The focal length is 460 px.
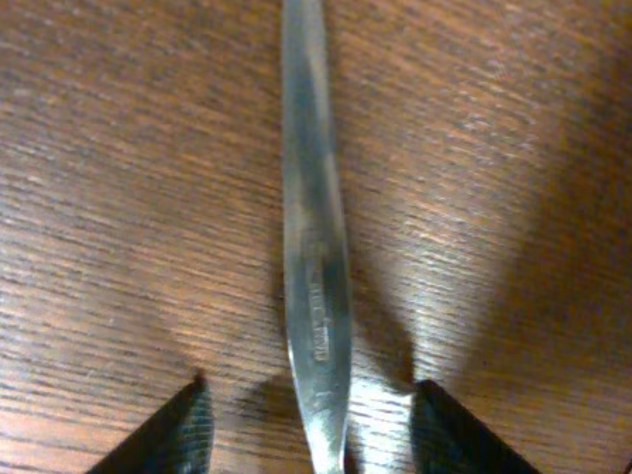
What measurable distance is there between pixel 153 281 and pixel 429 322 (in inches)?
2.23

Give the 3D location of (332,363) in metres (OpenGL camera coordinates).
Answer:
(0.003, -0.025, -0.090)

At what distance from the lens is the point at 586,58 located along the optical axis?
82 millimetres

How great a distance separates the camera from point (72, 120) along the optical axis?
0.077 metres

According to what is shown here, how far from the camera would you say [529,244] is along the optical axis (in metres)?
0.093

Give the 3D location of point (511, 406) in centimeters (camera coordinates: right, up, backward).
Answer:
(4.6, -4.0, -10.6)

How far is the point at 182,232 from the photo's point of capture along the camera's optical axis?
85 millimetres

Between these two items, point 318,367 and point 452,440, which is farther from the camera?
point 318,367

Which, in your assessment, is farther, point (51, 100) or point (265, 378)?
point (265, 378)

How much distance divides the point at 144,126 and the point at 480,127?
60 millimetres

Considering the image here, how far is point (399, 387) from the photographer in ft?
0.332

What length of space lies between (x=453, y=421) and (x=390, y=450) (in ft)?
0.131

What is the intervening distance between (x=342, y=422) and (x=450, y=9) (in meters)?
0.081

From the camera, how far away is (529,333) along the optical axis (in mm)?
100

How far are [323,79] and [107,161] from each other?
1.56 inches

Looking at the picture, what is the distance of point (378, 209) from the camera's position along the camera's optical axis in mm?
87

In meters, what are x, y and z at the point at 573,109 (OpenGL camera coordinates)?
(0.048, 0.024, -0.085)

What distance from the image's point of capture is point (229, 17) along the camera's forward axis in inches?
2.91

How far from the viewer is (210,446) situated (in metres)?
0.099
